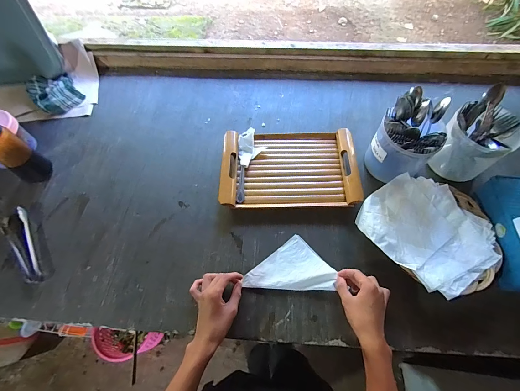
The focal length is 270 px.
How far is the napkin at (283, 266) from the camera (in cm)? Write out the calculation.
Edges: (244, 275), (336, 280)
Real size ≈ 19.9 cm
Size in the image = √((336 − 244)² + (280 − 275)²) = 92 px
Distance from the camera = focal length × real size / size in the image = 270 × 19.9 / 92 = 58.4 cm
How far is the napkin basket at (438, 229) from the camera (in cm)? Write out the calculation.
Edges: (379, 188), (490, 283)
Real size ≈ 32.7 cm
Size in the image = √((490 − 379)² + (283 − 188)²) = 146 px
Distance from the camera = focal length × real size / size in the image = 270 × 32.7 / 146 = 60.5 cm
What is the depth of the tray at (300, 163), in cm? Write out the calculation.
Edges: (220, 169), (358, 167)
Real size ≈ 36.1 cm
Size in the image = √((358 − 220)² + (169 − 167)²) = 138 px
Distance from the camera = focal length × real size / size in the image = 270 × 36.1 / 138 = 70.6 cm
